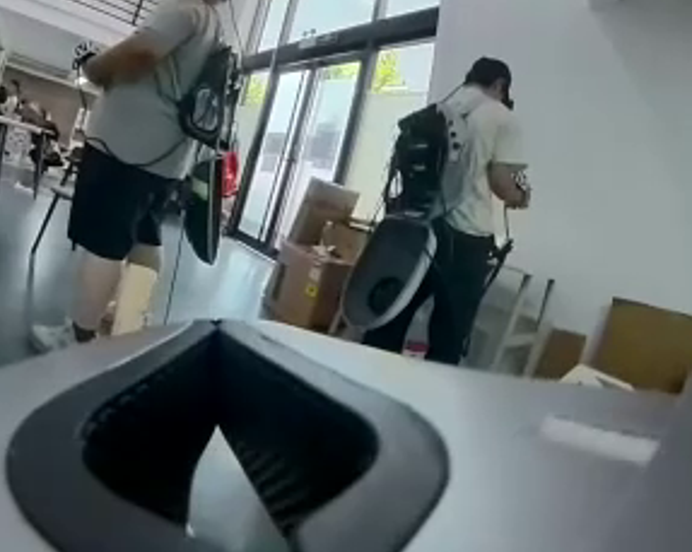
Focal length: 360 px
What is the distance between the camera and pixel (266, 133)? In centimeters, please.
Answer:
442.4 cm
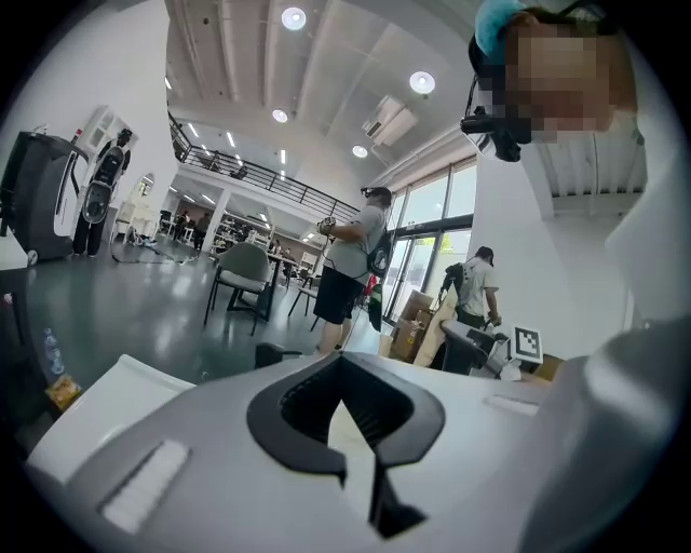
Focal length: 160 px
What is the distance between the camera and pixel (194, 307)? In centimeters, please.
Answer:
132.1 cm
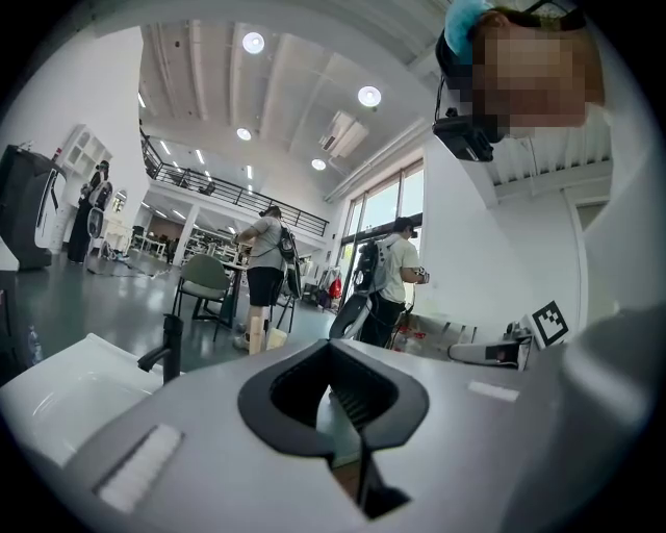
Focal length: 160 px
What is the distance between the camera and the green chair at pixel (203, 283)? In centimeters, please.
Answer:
116.0 cm
